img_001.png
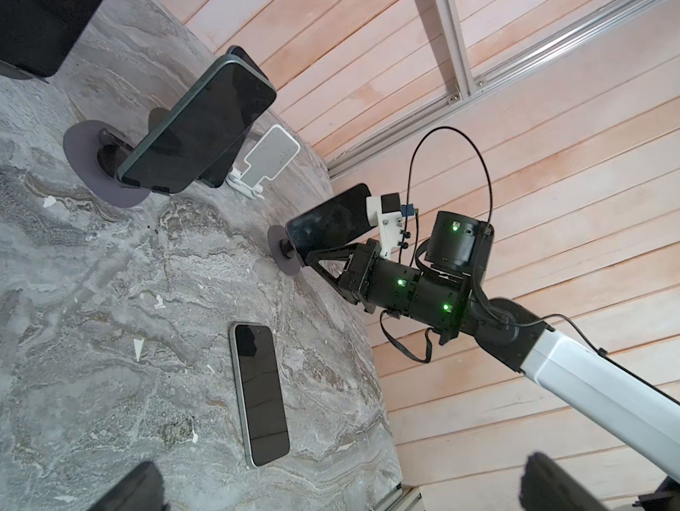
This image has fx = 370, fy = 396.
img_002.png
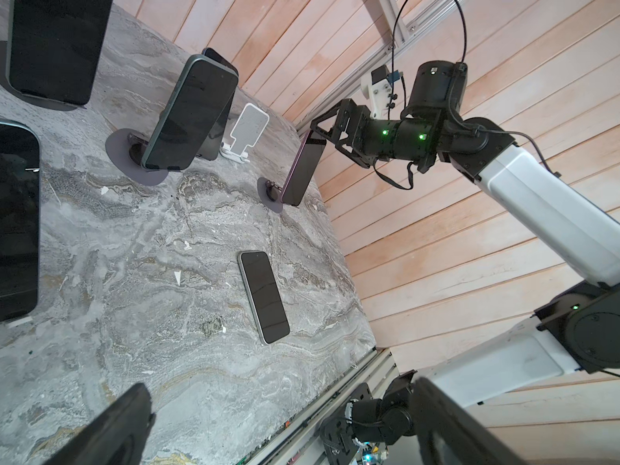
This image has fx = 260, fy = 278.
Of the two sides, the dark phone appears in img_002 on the left.
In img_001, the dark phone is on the left.
